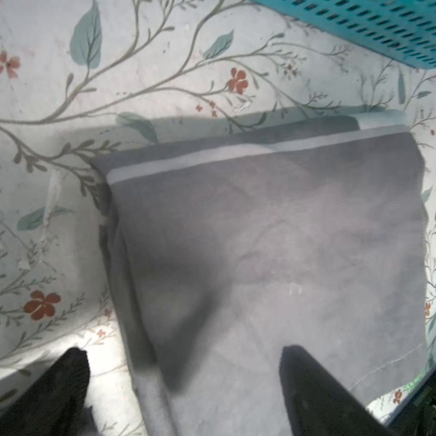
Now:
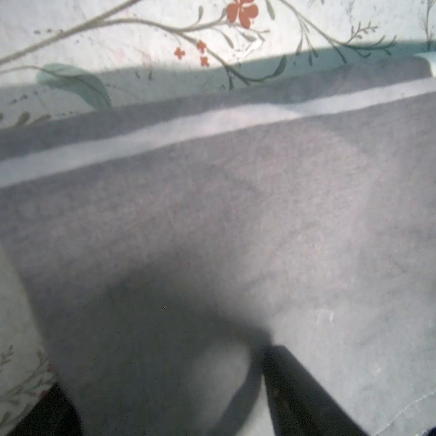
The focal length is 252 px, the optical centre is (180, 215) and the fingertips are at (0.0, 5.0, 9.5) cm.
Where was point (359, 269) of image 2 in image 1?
[318, 258]
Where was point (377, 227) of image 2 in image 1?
[330, 230]
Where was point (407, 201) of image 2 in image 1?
[350, 212]
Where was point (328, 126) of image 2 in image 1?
[290, 158]
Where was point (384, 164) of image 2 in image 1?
[329, 185]
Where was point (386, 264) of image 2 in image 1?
[340, 258]
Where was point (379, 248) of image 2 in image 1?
[333, 246]
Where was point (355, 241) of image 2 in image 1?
[314, 237]
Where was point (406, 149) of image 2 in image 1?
[345, 176]
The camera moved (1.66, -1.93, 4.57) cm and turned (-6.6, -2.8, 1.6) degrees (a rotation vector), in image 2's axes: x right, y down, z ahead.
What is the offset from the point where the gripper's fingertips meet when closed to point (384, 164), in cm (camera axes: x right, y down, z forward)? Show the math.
Same point in image 1: (329, 185)
Lens distortion: small
With the camera's turn undone = (329, 185) rotated by (6.6, 2.8, -1.6) degrees = (348, 149)
Disparity in x = 348 - 384 = -36 px
Pixels from centre = 348 - 180 = 168 px
Depth = (focal length · move right - pixels from centre · move ahead) / disparity = (252 · 1.66 - 168 · 4.57) / (-36) = (418.32 - 767.76) / (-36) = -349.44 / (-36) = 9.7 cm
Right of the camera ≈ 7.9 cm
Down from the camera ≈ -1.8 cm
From the fingertips = (right, down, depth) - fingertips = (7.9, -1.8, 9.7) - (0.0, 5.0, 9.5) = (7.9, -6.8, 0.2) cm
Is that point where the fingertips would close? no
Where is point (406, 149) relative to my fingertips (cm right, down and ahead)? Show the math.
Same point in image 1: (345, 176)
Lens distortion: small
With the camera's turn undone = (345, 176) rotated by (6.6, 2.8, -1.6) degrees = (366, 139)
Disparity in x = 366 - 406 = -40 px
Pixels from centre = 366 - 180 = 186 px
Depth = (focal length · move right - pixels from centre · move ahead) / disparity = (252 · 1.66 - 186 · 4.57) / (-40) = (418.32 - 850.02) / (-40) = -431.7 / (-40) = 10.8 cm
Right of the camera = (x - centre x) · depth / focal length = (406 - 180) · 10.8 / 252 = 9.7 cm
Down from the camera = (y - centre y) · depth / focal length = (149 - 215) · 10.8 / 252 = -2.8 cm
From the fingertips = (right, down, depth) - fingertips = (9.7, -2.8, 10.8) - (0.0, 5.0, 9.5) = (9.7, -7.8, 1.3) cm
Is that point where the fingertips would close? no
